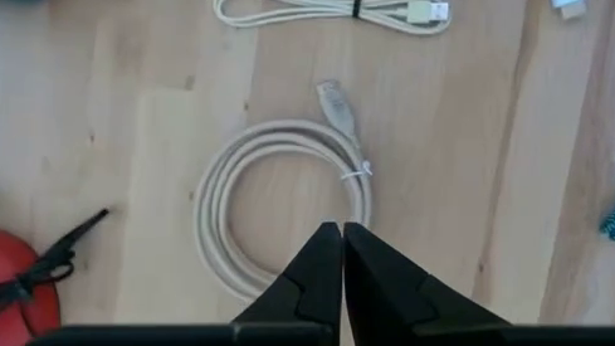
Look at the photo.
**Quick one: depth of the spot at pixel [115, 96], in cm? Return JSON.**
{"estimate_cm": 33.2}

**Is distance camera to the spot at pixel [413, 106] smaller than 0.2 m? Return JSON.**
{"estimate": false}

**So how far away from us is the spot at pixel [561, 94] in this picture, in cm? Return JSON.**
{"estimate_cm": 27.9}

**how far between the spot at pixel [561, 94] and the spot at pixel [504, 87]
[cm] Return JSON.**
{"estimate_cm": 3.7}

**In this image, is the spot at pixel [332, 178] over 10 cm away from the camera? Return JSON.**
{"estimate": true}

